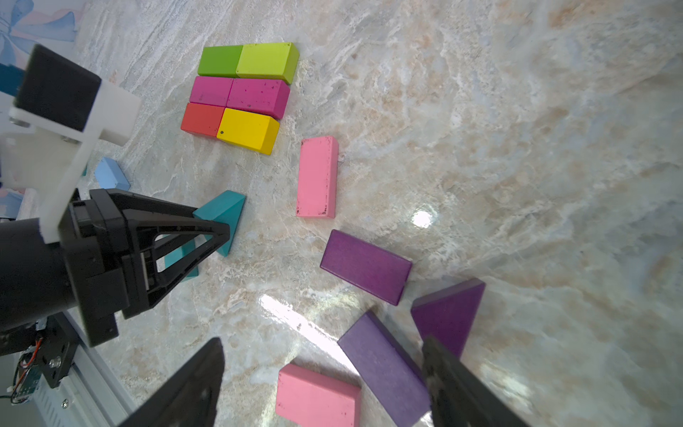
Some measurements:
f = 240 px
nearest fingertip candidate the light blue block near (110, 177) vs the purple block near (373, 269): The purple block
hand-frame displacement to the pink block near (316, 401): 1 centimetre to the left, 9 centimetres down, 3 centimetres forward
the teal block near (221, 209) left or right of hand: Left
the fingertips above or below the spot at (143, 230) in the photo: Below
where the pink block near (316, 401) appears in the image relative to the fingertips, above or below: Below
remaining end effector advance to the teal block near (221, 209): 13 centimetres
